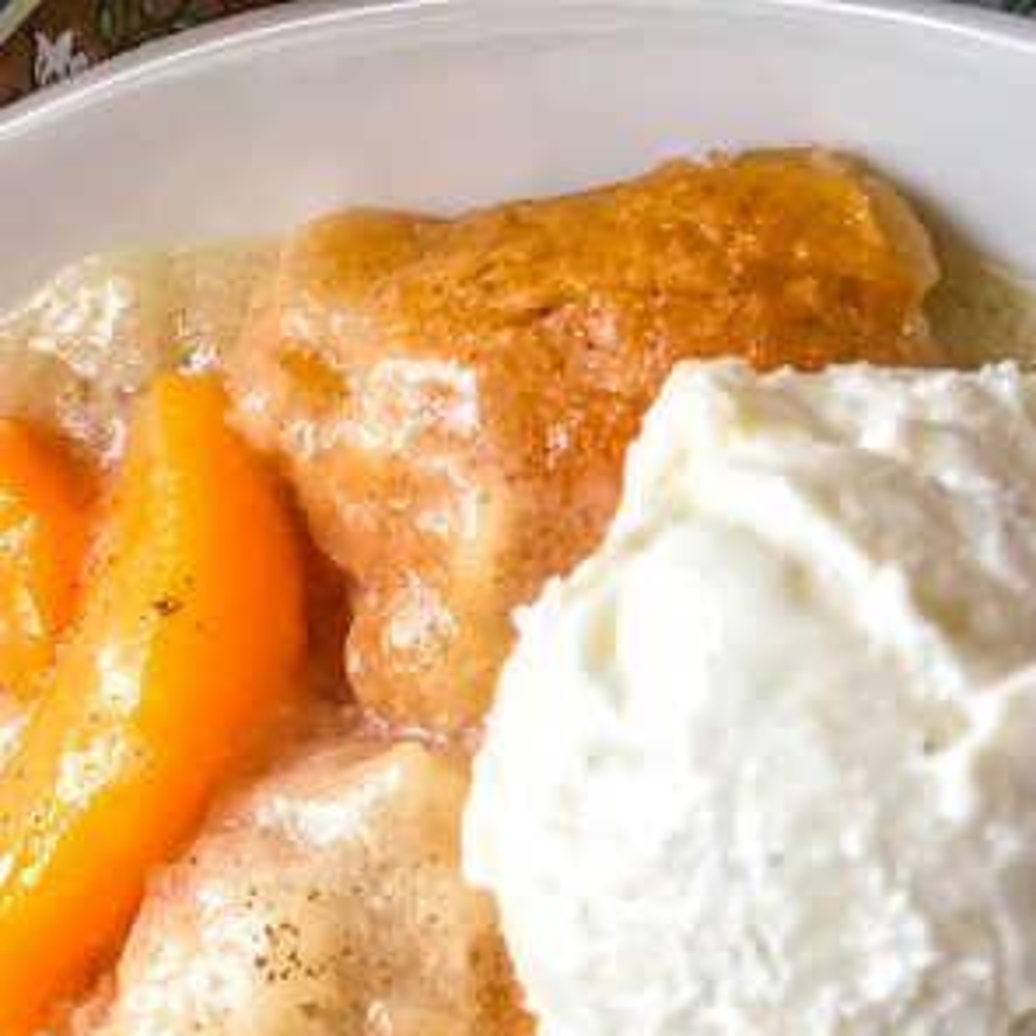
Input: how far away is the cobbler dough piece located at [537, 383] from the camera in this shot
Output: about 33.2 cm
